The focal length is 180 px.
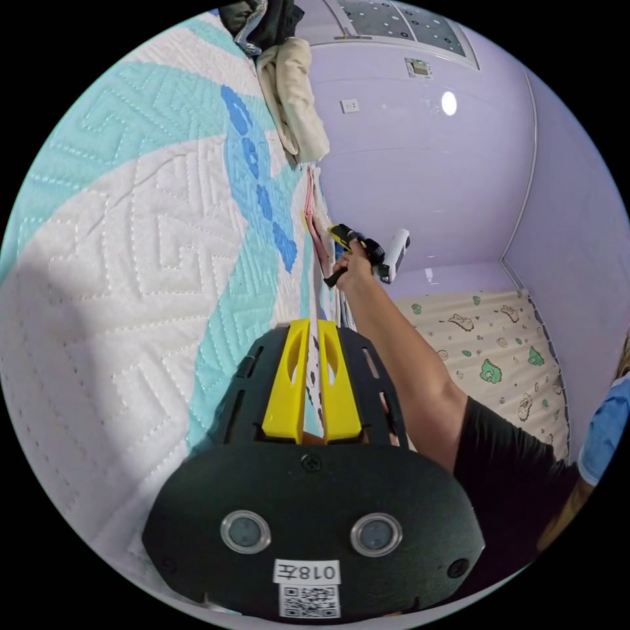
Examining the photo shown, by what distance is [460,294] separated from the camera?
2305 mm

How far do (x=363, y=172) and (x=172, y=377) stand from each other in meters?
2.39

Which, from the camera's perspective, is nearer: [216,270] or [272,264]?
[216,270]

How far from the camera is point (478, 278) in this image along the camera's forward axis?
2398mm

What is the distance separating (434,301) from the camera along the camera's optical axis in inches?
93.38

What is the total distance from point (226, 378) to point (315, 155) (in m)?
0.68

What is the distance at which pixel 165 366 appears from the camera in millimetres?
81

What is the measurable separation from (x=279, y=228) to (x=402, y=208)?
7.840 feet

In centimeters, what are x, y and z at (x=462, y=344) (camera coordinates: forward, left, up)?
(192.0, -184.8, -30.3)

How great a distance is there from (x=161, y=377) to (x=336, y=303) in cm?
106.4

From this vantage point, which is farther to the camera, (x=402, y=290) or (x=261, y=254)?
(x=402, y=290)

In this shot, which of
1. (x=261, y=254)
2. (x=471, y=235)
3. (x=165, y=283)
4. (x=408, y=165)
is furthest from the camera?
(x=471, y=235)

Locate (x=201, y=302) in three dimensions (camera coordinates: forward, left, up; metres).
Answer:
(0.122, 0.087, 0.014)

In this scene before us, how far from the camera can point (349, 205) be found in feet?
6.60

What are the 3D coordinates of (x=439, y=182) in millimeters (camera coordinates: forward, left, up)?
(1581, -1500, 1711)

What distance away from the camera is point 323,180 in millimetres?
1729

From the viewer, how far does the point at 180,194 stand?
9.6 cm

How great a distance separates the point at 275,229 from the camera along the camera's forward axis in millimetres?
309

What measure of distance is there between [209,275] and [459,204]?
303.2 cm

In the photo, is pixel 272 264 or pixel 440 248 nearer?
pixel 272 264

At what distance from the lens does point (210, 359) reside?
0.12 meters

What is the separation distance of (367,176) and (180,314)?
2.37 metres

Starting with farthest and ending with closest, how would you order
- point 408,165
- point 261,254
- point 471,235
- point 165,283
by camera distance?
point 471,235 > point 408,165 > point 261,254 > point 165,283
